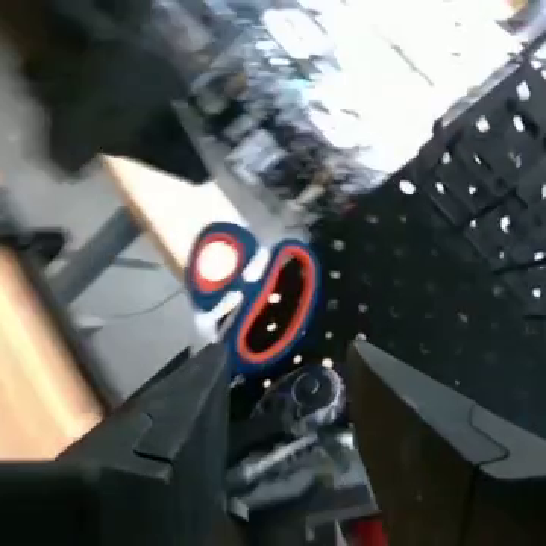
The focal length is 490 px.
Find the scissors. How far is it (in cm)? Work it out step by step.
Location: (252, 296)
Edges: (185, 287), (310, 319)
Apparent span = sqrt((310 - 185)**2 + (319 - 287)**2) = 129 px
Physical span ~ 7.8 cm
Distance = focal length * physical span / apparent span = 490 * 7.8 / 129 = 29.6 cm
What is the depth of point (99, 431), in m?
0.07
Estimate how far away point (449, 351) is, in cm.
27.8
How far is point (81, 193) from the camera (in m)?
2.59
